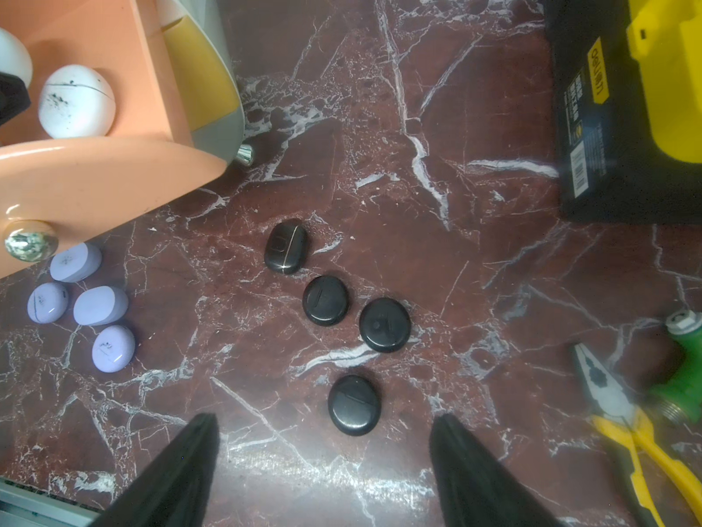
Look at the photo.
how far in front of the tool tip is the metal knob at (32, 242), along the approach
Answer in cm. 8.5
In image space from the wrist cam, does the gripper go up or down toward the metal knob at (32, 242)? up
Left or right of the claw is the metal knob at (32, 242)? left
